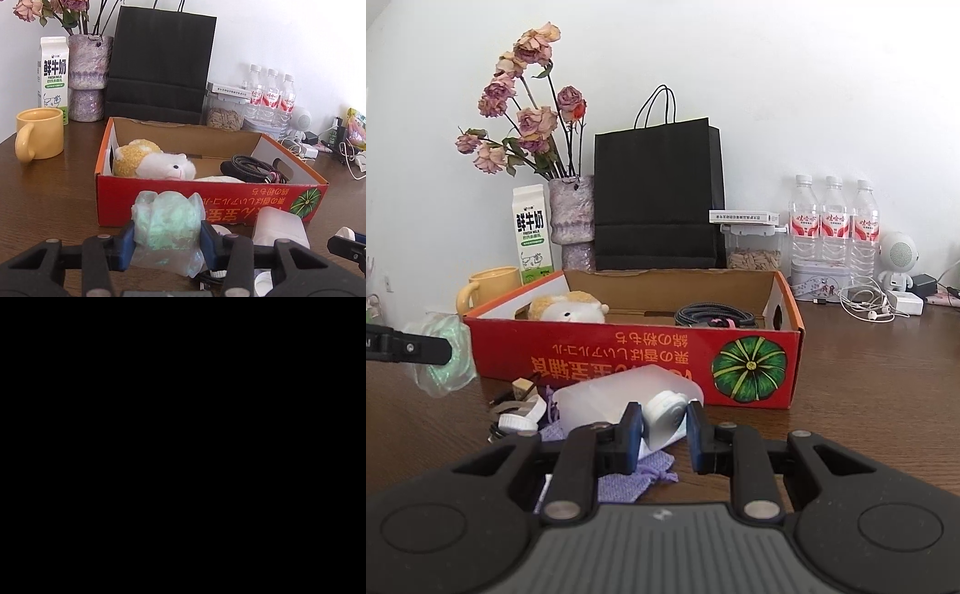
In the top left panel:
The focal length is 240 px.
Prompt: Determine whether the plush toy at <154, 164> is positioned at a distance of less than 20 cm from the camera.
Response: nope

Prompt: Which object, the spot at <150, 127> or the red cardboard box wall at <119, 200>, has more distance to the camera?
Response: the spot at <150, 127>

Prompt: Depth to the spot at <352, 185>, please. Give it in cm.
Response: around 51.4 cm

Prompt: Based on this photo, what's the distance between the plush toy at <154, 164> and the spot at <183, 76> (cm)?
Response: around 34.3 cm

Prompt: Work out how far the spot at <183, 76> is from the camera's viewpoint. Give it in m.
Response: around 0.588 m

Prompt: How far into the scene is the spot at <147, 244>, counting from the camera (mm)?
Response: around 121 mm

